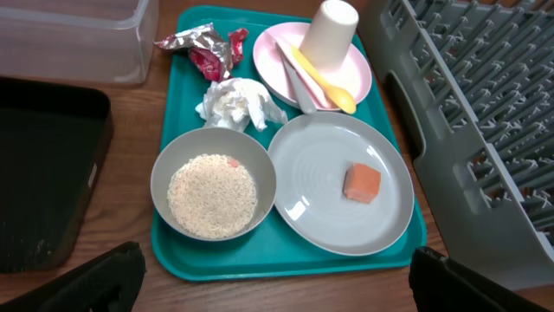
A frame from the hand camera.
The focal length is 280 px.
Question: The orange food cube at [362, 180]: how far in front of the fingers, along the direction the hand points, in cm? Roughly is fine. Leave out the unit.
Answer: 21

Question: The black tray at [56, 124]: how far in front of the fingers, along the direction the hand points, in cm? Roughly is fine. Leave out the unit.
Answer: 22

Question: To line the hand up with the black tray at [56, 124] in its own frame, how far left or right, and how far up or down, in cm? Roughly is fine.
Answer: 25 to the left, 3 down

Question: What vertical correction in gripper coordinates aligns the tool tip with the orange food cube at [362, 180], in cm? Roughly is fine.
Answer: 10 down

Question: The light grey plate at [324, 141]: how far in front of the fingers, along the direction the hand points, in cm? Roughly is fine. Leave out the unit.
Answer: 27

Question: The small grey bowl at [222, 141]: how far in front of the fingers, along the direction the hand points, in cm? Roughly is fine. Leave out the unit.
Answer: 22

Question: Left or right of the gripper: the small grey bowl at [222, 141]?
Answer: left

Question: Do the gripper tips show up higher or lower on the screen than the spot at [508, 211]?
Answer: lower

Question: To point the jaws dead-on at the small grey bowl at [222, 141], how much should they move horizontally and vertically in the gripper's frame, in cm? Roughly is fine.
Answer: 6 to the left, 5 down

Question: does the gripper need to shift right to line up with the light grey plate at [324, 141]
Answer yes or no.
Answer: yes

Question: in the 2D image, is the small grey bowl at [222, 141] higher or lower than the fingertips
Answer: higher

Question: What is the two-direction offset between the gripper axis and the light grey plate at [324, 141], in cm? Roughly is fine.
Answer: 6 to the right, 7 down

